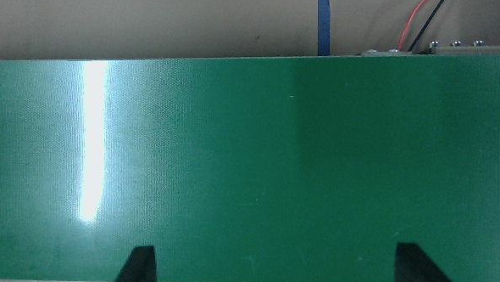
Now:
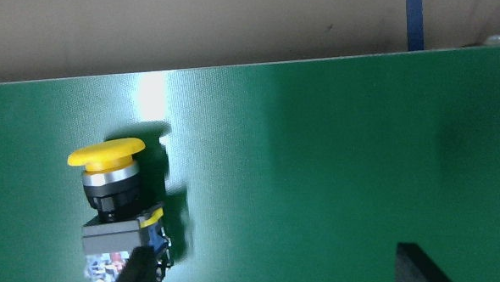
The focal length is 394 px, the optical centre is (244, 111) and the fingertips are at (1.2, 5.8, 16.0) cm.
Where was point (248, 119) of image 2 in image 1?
[195, 105]
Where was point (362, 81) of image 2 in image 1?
[287, 77]
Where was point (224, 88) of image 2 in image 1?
[170, 78]
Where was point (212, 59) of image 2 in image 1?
[161, 57]
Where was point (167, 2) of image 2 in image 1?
[122, 6]
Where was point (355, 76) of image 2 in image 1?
[281, 72]
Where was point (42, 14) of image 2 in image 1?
[9, 8]
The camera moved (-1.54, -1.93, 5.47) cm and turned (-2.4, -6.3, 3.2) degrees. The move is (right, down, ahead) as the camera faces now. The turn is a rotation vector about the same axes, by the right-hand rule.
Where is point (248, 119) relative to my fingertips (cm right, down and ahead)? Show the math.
In image 1: (195, 105)
Lens distortion: small
Corrected for the turn = (195, 105) rotated by (2.4, 6.3, -3.2) degrees = (238, 90)
Shift in y = 90 - 119 = -29 px
Pixels from centre = 90 - 111 = -21 px
Depth = (focal length * move down - pixels from centre * move ahead) / shift = (394 * (-1.93) - (-21) * 5.47) / (-29) = (-760.42 - (-114.87)) / (-29) = -645.55 / (-29) = 22.3 cm
Right of the camera = (x - centre x) * depth / focal length = (248 - 244) * 22.3 / 394 = 0.2 cm
Down from the camera = (y - centre y) * depth / focal length = (119 - 111) * 22.3 / 394 = 0.5 cm
Offset = (right, down, depth) - fingertips = (0.2, 0.5, 22.3) - (1.2, 5.8, 16.0) = (-1.0, -5.3, 6.3) cm
Would the fingertips close on that exact spot? no
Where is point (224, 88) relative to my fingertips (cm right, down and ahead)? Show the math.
In image 1: (170, 78)
Lens distortion: small
Corrected for the turn = (170, 78) rotated by (2.4, 6.3, -3.2) degrees = (212, 65)
Shift in y = 65 - 88 = -23 px
Pixels from centre = 65 - 111 = -46 px
Depth = (focal length * move down - pixels from centre * move ahead) / shift = (394 * (-1.93) - (-46) * 5.47) / (-23) = (-760.42 - (-251.62)) / (-23) = -508.8 / (-23) = 22.1 cm
Right of the camera = (x - centre x) * depth / focal length = (224 - 244) * 22.1 / 394 = -1.1 cm
Down from the camera = (y - centre y) * depth / focal length = (88 - 111) * 22.1 / 394 = -1.3 cm
Offset = (right, down, depth) - fingertips = (-1.1, -1.3, 22.1) - (1.2, 5.8, 16.0) = (-2.3, -7.1, 6.1) cm
Would the fingertips close on that exact spot? no
